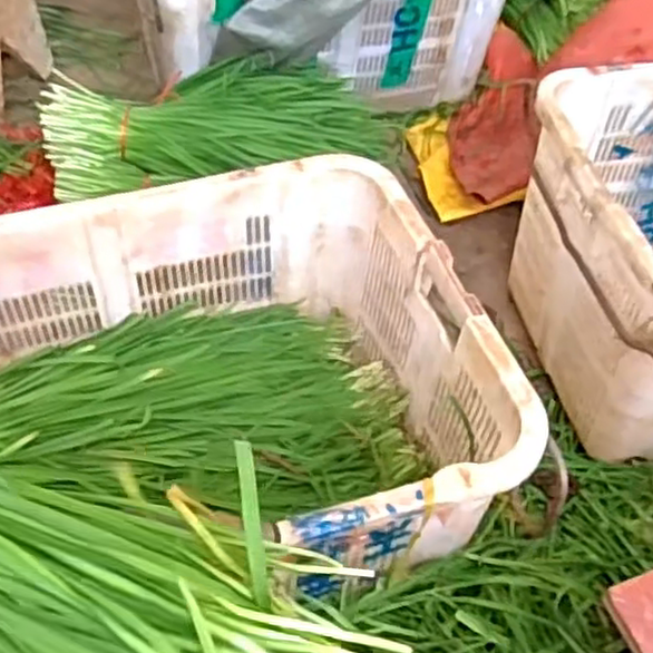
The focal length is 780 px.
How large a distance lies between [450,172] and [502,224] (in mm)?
137

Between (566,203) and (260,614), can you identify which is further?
(566,203)

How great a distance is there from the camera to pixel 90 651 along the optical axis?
334mm

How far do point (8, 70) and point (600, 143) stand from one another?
1082 mm

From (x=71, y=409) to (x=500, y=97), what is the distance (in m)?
1.142

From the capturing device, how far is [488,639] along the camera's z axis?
2.287 feet

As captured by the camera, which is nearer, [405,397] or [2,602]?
[2,602]

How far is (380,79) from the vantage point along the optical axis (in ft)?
4.988

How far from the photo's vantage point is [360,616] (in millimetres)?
738

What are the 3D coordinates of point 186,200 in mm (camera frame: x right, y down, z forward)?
(-160, -141, 906)

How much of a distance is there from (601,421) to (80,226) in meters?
0.714

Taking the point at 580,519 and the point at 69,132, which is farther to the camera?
the point at 69,132

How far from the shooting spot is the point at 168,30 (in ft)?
4.249

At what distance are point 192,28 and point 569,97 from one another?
60.0cm

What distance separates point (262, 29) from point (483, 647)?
3.167ft

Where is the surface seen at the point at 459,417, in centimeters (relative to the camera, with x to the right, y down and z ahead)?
(14.1, 9.9, 84.2)

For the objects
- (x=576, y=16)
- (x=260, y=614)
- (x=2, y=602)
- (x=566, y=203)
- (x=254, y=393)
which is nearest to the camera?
(x=2, y=602)

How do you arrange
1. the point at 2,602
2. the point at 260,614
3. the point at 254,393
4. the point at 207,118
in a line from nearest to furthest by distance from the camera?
the point at 2,602
the point at 260,614
the point at 254,393
the point at 207,118

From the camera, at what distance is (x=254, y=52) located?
50.94 inches

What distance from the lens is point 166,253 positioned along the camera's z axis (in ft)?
3.124

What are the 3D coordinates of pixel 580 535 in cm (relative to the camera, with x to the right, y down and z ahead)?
(31.6, 26.3, 97.6)

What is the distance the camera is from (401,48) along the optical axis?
1488 mm

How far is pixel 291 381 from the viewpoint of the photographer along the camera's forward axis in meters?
0.979
